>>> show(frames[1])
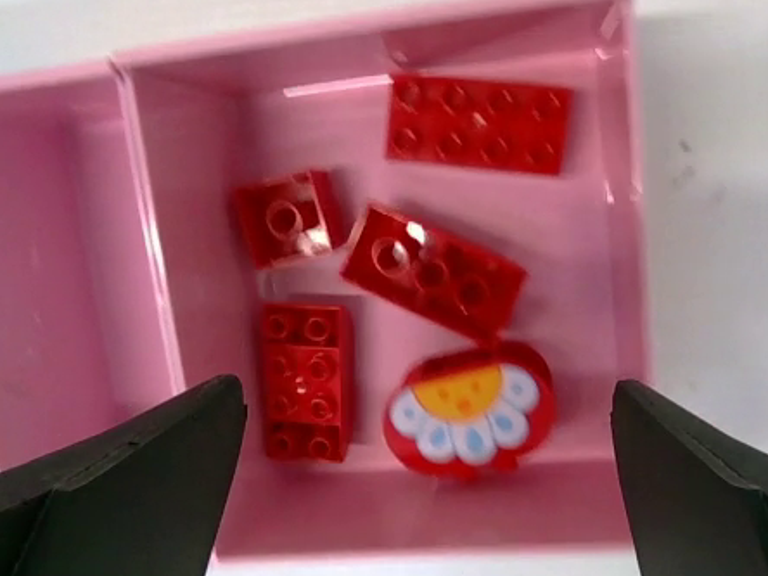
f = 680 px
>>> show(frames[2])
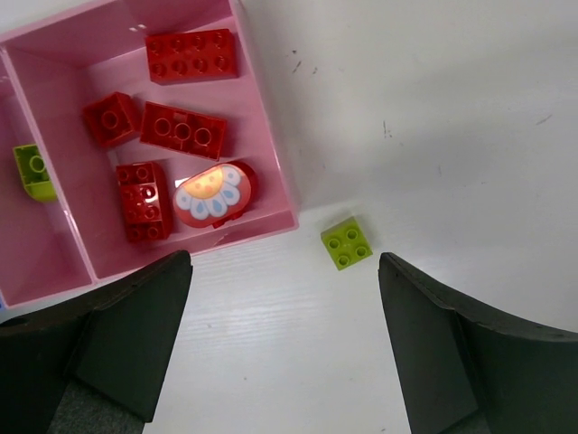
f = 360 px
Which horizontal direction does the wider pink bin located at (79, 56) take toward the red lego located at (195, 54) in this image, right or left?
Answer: right
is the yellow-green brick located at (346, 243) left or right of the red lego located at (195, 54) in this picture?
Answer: right
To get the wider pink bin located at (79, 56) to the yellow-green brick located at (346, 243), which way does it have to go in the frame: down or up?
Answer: down
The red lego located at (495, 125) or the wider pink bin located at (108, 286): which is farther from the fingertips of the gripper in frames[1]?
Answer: the wider pink bin
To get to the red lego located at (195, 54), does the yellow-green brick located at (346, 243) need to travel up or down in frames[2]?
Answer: up
